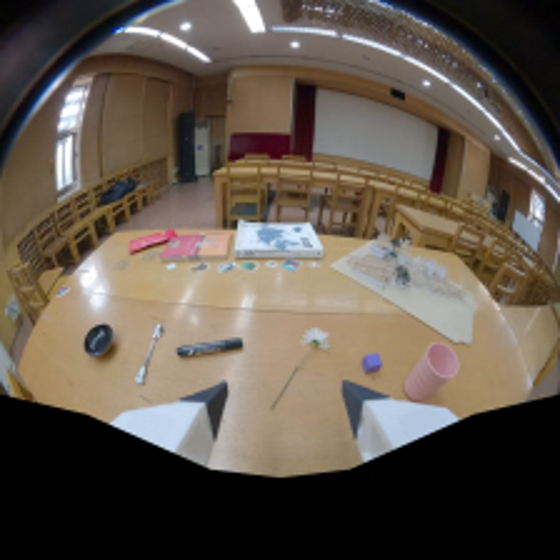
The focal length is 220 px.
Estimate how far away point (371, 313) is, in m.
0.519
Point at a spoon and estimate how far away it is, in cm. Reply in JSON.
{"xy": [151, 351], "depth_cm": 38.1}
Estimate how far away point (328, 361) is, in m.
0.406
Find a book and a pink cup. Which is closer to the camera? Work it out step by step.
Book: at (278, 241), depth ≈ 72.3 cm
Pink cup: at (431, 371), depth ≈ 27.6 cm
Depths: 27.6 < 72.3
Answer: pink cup
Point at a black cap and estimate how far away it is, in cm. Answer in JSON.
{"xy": [101, 338], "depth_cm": 35.8}
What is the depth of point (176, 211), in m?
3.150
